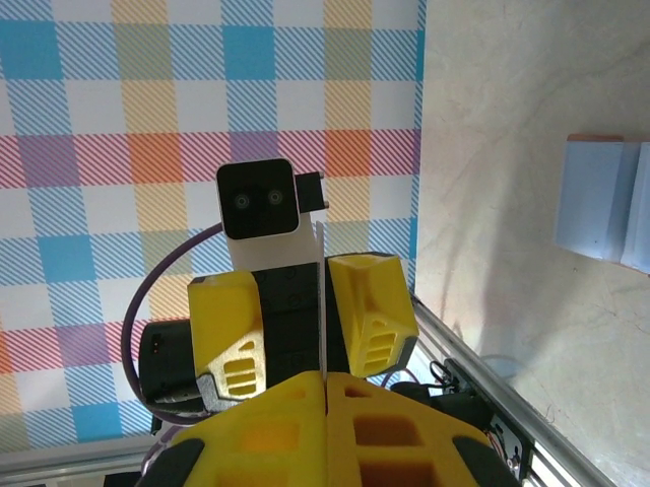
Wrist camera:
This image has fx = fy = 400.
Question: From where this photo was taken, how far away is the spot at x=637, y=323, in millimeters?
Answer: 320 millimeters

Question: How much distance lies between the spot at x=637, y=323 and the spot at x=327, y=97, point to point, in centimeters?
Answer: 58.3 centimeters

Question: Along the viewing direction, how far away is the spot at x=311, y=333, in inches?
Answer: 8.0 inches

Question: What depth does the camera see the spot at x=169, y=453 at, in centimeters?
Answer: 6.1 centimeters

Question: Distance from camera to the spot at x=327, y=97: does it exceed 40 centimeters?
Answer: Yes

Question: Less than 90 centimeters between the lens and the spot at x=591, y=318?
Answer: Yes

